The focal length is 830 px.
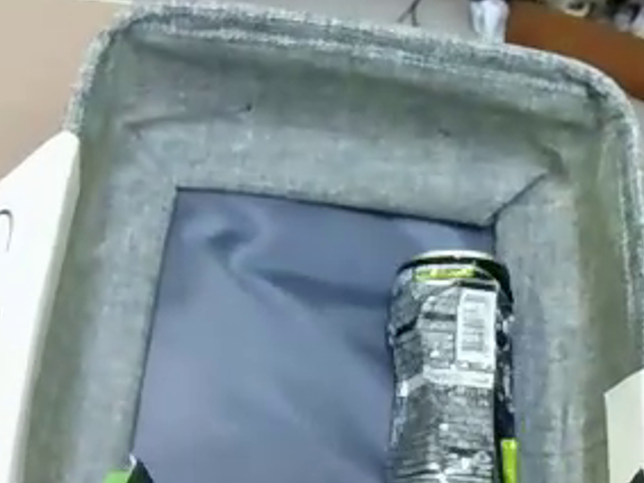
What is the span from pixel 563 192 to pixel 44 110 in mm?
260

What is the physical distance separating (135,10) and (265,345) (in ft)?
0.500

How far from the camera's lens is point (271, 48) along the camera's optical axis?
1.072 ft

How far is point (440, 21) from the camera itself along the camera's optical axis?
1.584 meters

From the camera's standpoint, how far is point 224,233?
378mm

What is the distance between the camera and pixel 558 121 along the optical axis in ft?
1.151

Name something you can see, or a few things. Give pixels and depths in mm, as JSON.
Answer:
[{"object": "basket", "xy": [344, 48], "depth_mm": 326}]

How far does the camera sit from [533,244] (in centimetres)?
37.6

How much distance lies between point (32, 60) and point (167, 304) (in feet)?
0.535

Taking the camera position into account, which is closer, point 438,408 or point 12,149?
point 438,408

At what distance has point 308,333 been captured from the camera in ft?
1.194

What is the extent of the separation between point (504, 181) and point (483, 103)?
51 mm

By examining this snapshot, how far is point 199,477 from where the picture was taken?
331 millimetres

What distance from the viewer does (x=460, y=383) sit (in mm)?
324

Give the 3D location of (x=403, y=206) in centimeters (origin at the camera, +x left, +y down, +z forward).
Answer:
(-3.9, -1.7, 39.2)

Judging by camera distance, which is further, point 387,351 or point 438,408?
point 387,351

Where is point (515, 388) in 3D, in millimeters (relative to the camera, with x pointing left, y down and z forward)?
(-86, 65, 357)
